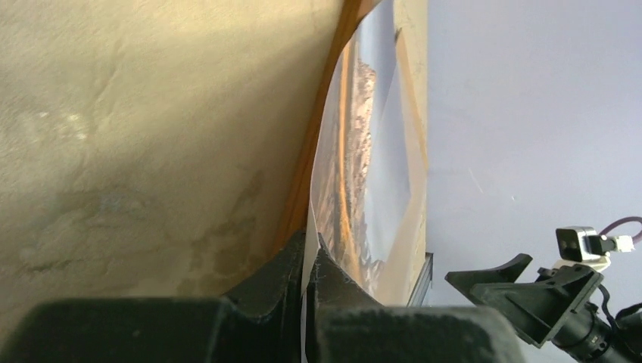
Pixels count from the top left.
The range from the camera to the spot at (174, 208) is 14.5 cm.
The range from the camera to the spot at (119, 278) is 12.5 cm.
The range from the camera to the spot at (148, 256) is 13.5 cm.
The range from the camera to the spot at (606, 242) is 37.1 cm.
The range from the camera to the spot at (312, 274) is 9.4 cm.
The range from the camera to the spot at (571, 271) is 34.1 cm.
